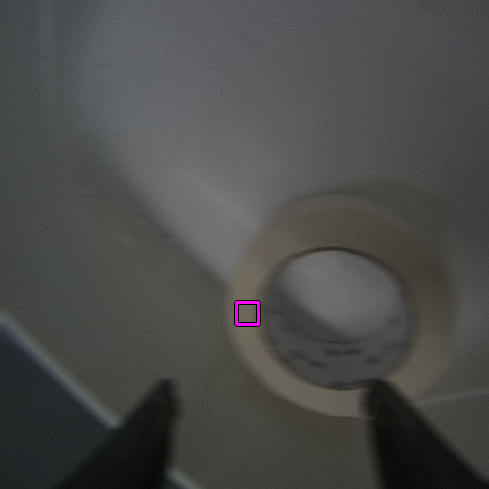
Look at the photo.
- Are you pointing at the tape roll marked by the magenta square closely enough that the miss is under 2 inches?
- Yep
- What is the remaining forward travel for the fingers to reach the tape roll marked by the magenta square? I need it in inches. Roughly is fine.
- 2 inches more.
